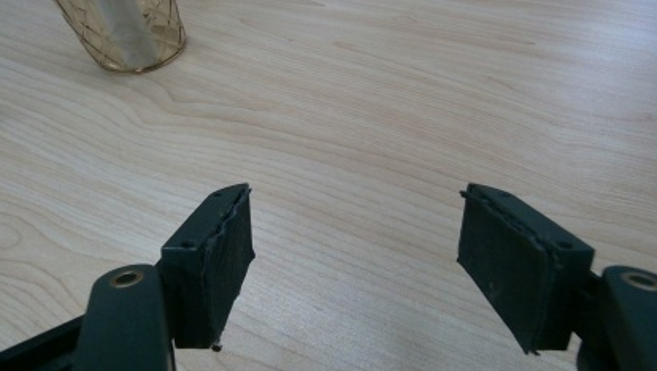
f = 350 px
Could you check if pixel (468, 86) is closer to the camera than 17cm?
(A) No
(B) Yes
(A)
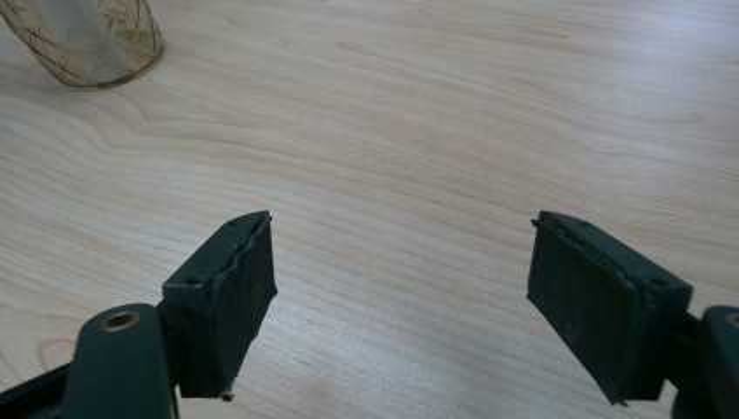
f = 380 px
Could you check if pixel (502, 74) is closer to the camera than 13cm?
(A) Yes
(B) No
(B)
